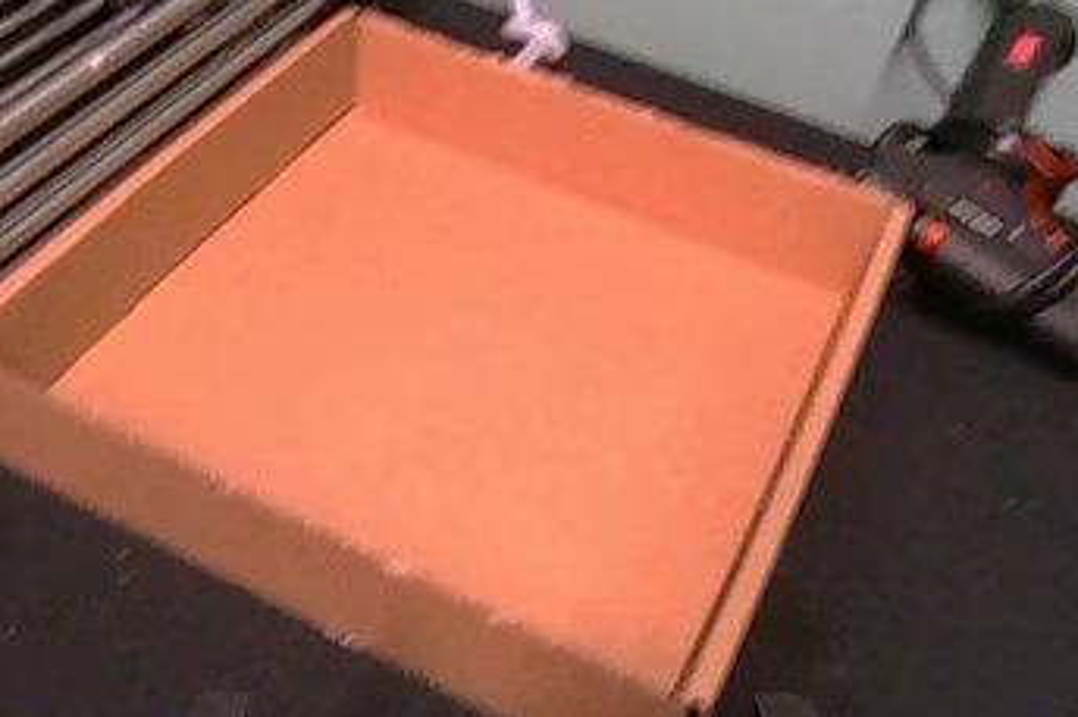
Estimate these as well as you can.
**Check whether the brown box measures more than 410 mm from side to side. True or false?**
false

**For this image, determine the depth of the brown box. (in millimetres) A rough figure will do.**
The camera is 364 mm from the brown box.

